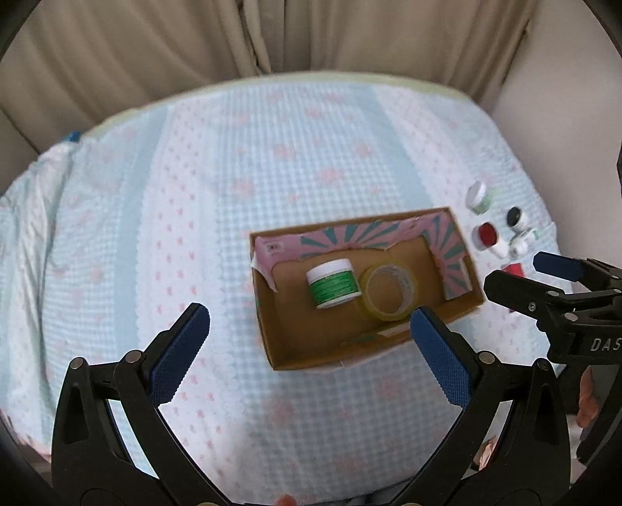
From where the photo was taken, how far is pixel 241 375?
1.008 ft

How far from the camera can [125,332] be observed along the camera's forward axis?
0.307 meters

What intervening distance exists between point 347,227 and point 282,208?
147 millimetres

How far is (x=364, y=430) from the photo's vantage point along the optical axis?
0.910ft

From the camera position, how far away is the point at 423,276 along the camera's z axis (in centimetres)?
37.9

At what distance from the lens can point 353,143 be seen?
48.6 cm

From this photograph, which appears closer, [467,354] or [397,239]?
[467,354]

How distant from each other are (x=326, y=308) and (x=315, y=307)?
17 millimetres

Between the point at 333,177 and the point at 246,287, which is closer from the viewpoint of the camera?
the point at 246,287

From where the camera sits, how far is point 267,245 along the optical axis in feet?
1.023

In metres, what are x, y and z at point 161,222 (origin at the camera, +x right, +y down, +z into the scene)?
(-0.284, -0.037, 0.393)

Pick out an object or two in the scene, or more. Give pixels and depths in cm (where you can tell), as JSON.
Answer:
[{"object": "open cardboard box", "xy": [271, 334], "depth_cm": 28.1}, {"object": "pale green jar", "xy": [480, 197], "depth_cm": 40.8}, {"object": "green-labelled white jar", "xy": [332, 283], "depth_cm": 31.8}, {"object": "black-lidded jar", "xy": [516, 217]}, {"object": "red-lidded jar", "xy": [485, 235], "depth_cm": 38.7}]

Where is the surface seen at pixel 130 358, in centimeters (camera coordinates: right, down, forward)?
(-6.6, 4.3, 6.2)

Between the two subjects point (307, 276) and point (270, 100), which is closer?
point (307, 276)

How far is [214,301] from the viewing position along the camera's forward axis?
0.348 m

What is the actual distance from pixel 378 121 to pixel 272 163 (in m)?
0.291

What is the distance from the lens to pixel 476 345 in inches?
12.93

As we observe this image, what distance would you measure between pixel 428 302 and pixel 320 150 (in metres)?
0.362
